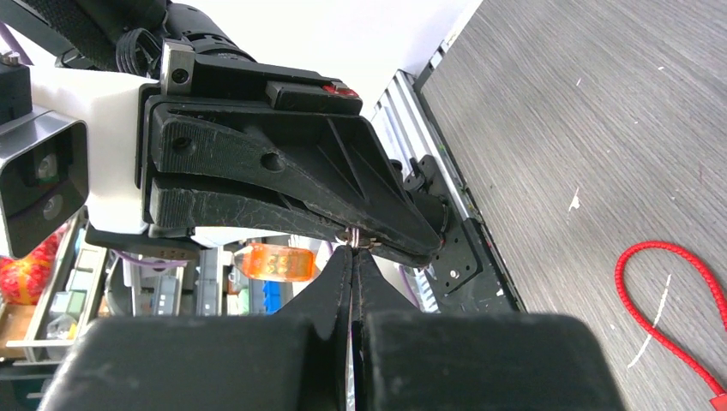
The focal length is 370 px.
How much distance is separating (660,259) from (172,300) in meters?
4.03

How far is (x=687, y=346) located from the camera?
0.26m

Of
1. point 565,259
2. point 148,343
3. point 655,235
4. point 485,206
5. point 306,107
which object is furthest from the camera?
point 485,206

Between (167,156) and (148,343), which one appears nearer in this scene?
(148,343)

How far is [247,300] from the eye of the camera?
146.13 inches

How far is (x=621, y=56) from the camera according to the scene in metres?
0.33

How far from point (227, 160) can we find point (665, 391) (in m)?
0.34

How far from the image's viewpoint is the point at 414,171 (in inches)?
22.21

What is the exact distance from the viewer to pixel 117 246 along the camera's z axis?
412 millimetres

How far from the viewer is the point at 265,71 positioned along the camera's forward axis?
0.16 metres

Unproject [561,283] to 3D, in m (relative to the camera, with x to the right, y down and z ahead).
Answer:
(0.191, 0.070, 0.348)

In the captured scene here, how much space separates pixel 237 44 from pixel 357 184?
1.671ft

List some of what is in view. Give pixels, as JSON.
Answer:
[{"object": "tag", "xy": [720, 401]}]

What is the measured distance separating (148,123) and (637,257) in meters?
0.35

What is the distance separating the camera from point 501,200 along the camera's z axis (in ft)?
1.39

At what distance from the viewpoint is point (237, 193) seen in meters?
0.15

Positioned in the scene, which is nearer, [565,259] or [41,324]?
[565,259]

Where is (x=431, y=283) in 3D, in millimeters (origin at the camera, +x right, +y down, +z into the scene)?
(98, 99, 499)
